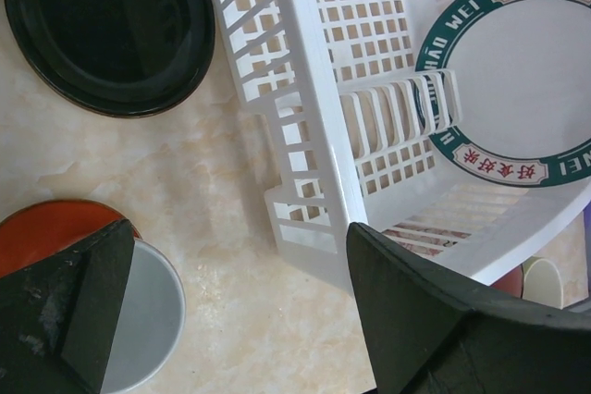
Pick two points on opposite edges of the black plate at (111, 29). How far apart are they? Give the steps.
Physical span: about 14.3 cm
Opposite edges: (15, 38), (214, 38)
Span in pixels = 214 - 15 = 199 px
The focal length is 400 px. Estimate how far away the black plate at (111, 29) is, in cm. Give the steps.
Depth = focal length * physical span / span in pixels = 400 * 14.3 / 199 = 28.7 cm
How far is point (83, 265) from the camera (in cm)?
10.3
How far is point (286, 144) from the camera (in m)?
0.292
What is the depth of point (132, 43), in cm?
30.2
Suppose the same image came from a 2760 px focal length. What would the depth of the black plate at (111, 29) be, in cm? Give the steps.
Depth = focal length * physical span / span in pixels = 2760 * 14.3 / 199 = 198.3 cm
